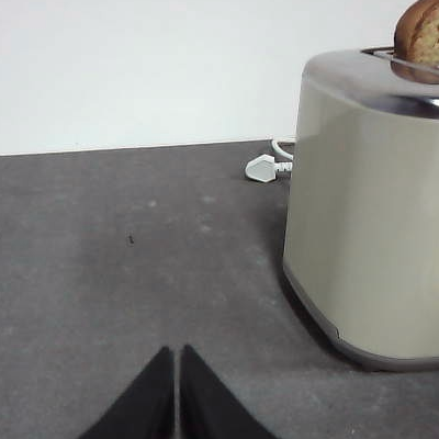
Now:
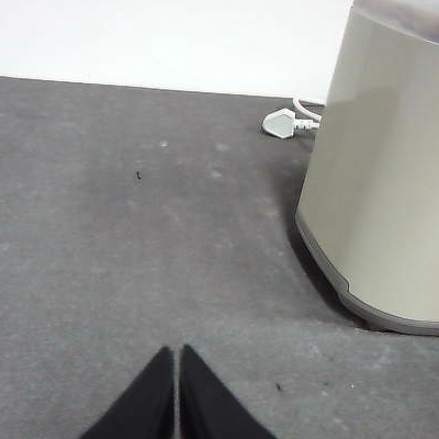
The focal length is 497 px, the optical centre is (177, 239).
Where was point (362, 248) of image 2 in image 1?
[344, 295]
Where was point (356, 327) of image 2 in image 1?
[351, 370]
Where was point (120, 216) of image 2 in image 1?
[116, 284]
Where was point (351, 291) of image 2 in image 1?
[342, 336]
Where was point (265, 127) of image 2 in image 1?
[247, 174]
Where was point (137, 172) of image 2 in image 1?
[130, 236]
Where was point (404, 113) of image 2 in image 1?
[360, 172]
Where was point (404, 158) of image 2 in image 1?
[367, 211]
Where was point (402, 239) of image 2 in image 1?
[378, 285]
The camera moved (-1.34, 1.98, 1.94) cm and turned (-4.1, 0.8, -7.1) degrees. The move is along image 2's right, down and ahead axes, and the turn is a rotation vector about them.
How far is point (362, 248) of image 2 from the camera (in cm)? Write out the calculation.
Same point in image 1: (344, 295)
Lens distortion: small
Without the rotation = (344, 295) rotated by (4.1, -0.8, 7.1) degrees = (329, 279)
Parallax in x = 329 - 362 = -33 px
Pixels from centre = 329 - 177 = 152 px
Depth = (focal length · move right - pixels from centre · move ahead) / parallax = (497 · (-1.34) - 152 · 1.94) / (-33) = (-665.98 - 294.88) / (-33) = -960.86 / (-33) = 29.1 cm
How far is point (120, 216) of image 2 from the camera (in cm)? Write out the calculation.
Same point in image 1: (116, 284)
Lens distortion: small
Without the rotation = (116, 284) rotated by (4.1, -0.8, 7.1) degrees = (106, 240)
Parallax in y = 240 - 216 = 24 px
Pixels from centre = 240 - 239 = 1 px
Depth = (focal length · move down - pixels from centre · move ahead) / parallax = (497 · 1.98 - 1 · 1.94) / 24 = (984.06 - 1.94) / 24 = 982.12 / 24 = 40.9 cm
